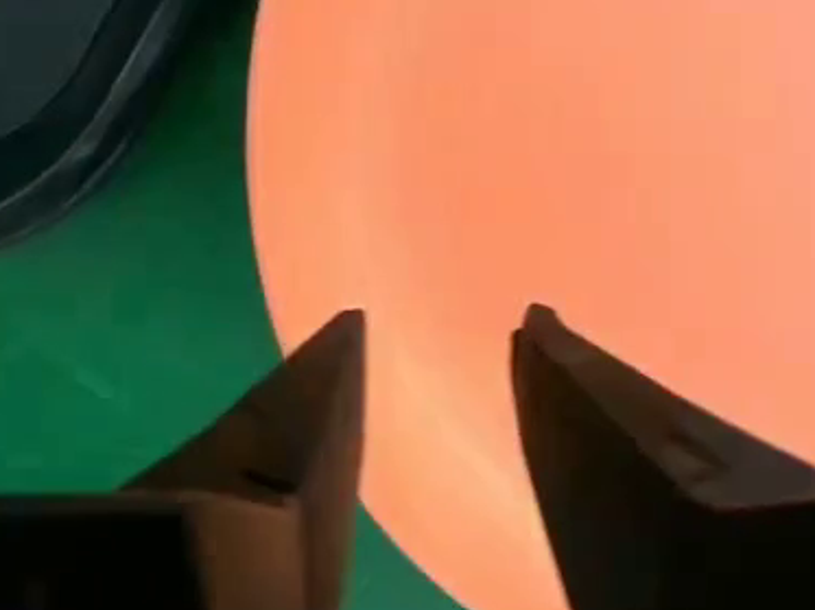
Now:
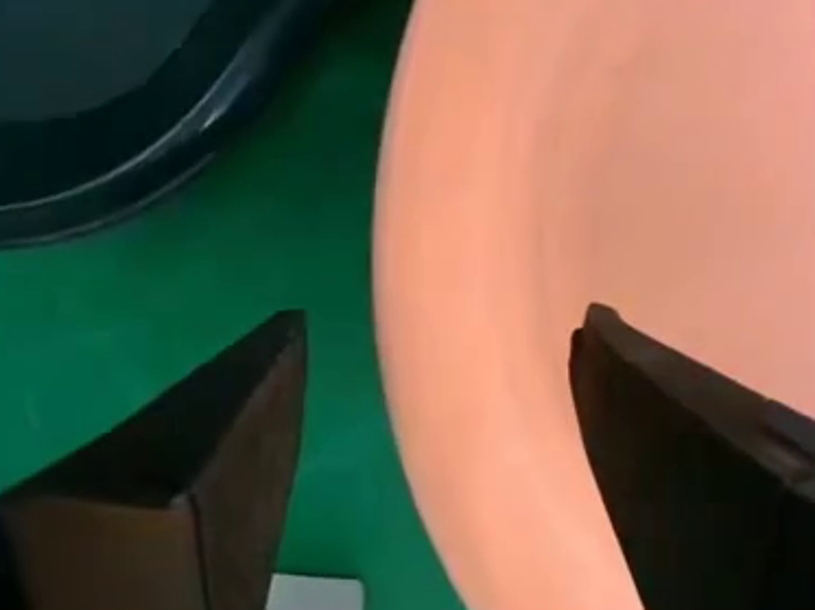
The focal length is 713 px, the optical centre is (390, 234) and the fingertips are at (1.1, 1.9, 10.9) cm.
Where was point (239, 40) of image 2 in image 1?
[131, 45]
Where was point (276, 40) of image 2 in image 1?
[165, 40]
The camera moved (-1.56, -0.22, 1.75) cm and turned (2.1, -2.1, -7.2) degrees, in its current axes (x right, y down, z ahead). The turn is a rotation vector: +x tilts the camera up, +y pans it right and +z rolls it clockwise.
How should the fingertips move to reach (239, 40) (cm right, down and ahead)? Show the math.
Same point in image 1: (131, 45)
Lens distortion: small
Corrected for the turn = (131, 45) rotated by (-2.1, 2.1, 7.2) degrees = (186, 46)
Disparity in x = 186 - 239 = -53 px
Pixels from centre = 186 - 390 = -204 px
Depth = (focal length * move right - pixels from centre * move ahead) / disparity = (713 * (-1.56) - (-204) * 1.75) / (-53) = (-1112.28 - (-357)) / (-53) = -755.28 / (-53) = 14.3 cm
Right of the camera = (x - centre x) * depth / focal length = (239 - 390) * 14.3 / 713 = -3.0 cm
Down from the camera = (y - centre y) * depth / focal length = (40 - 234) * 14.3 / 713 = -3.9 cm
Offset = (right, down, depth) - fingertips = (-3.0, -3.9, 14.3) - (1.1, 1.9, 10.9) = (-4.1, -5.8, 3.4) cm
Between the fingers? no
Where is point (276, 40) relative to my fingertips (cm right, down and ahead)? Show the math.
Same point in image 1: (165, 40)
Lens distortion: small
Corrected for the turn = (165, 40) rotated by (-2.1, 2.1, 7.2) degrees = (219, 45)
Disparity in x = 219 - 276 = -57 px
Pixels from centre = 219 - 390 = -171 px
Depth = (focal length * move right - pixels from centre * move ahead) / disparity = (713 * (-1.56) - (-171) * 1.75) / (-57) = (-1112.28 - (-299.25)) / (-57) = -813.03 / (-57) = 14.3 cm
Right of the camera = (x - centre x) * depth / focal length = (276 - 390) * 14.3 / 713 = -2.3 cm
Down from the camera = (y - centre y) * depth / focal length = (40 - 234) * 14.3 / 713 = -3.9 cm
Offset = (right, down, depth) - fingertips = (-2.3, -3.9, 14.3) - (1.1, 1.9, 10.9) = (-3.4, -5.8, 3.4) cm
Between the fingers? no
